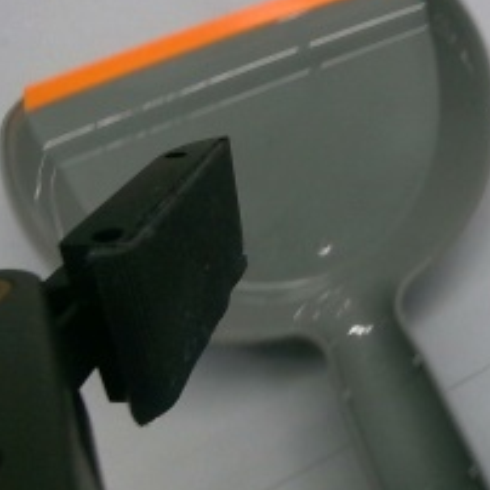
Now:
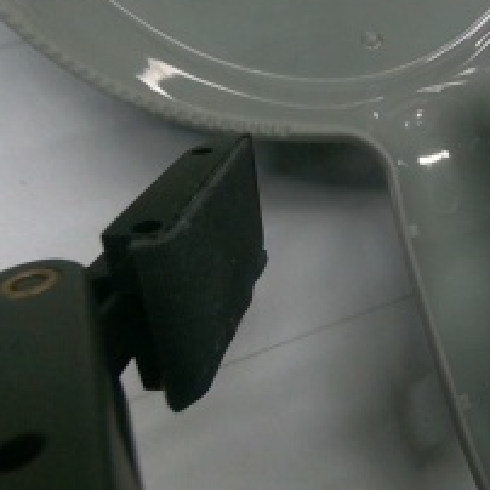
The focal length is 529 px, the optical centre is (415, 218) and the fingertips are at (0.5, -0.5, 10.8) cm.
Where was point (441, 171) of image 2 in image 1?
[369, 340]
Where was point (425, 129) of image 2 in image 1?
[353, 313]
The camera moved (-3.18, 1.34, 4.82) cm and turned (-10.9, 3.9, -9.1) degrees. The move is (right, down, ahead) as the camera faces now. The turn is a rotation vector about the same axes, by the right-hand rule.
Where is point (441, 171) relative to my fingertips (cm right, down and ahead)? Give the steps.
In image 1: (369, 340)
Lens distortion: small
With the camera's turn undone = (369, 340) rotated by (10.9, -3.9, 9.1) degrees = (323, 227)
Parallax in x = 323 - 441 = -118 px
Pixels from centre = 323 - 415 = -92 px
Depth = (focal length × move right - pixels from centre × move ahead) / parallax = (529 × (-3.18) - (-92) × 4.82) / (-118) = (-1682.22 - (-443.44)) / (-118) = -1238.78 / (-118) = 10.5 cm
Right of the camera = (x - centre x) × depth / focal length = (441 - 415) × 10.5 / 529 = 0.5 cm
Down from the camera = (y - centre y) × depth / focal length = (171 - 218) × 10.5 / 529 = -0.9 cm
From the fingertips = (right, down, depth) - fingertips = (0.5, -0.9, 10.5) - (0.5, -0.5, 10.8) = (0.0, -0.4, -0.3) cm
Is that point where the fingertips would close? yes
